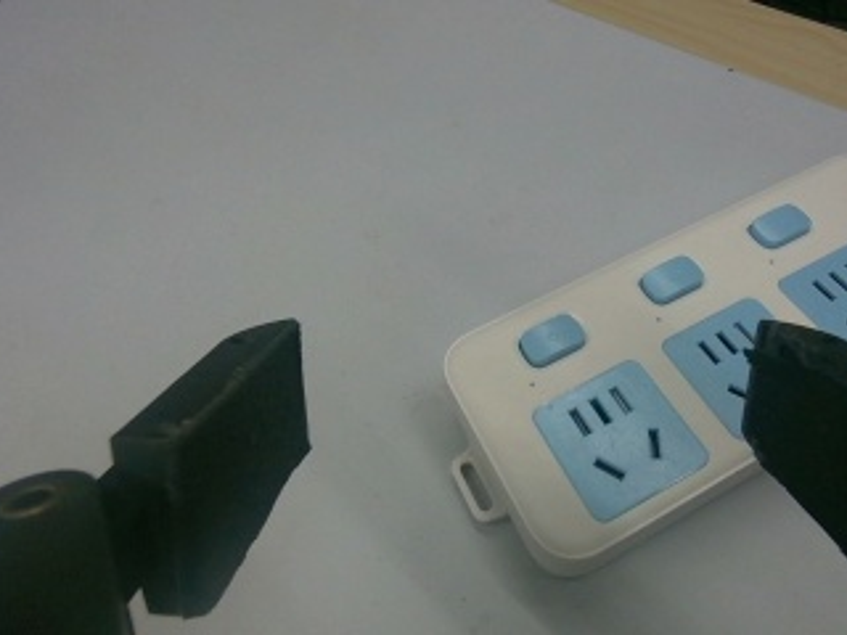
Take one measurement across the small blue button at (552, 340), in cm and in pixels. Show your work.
Physical size ≈ 1.8 cm
Edges: (526, 354), (580, 326)
Apparent size = sqrt((580 - 526)^2 + (354 - 326)^2) = 61 px
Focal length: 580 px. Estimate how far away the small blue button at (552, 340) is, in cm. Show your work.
Depth = focal length * physical size / apparent size = 580 * 1.8 / 61 = 17.1 cm
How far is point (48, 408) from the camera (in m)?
0.199
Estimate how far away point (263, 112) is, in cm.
28.3
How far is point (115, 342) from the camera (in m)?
0.213
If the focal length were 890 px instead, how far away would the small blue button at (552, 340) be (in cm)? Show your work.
Depth = focal length * physical size / apparent size = 890 * 1.8 / 61 = 26.3 cm
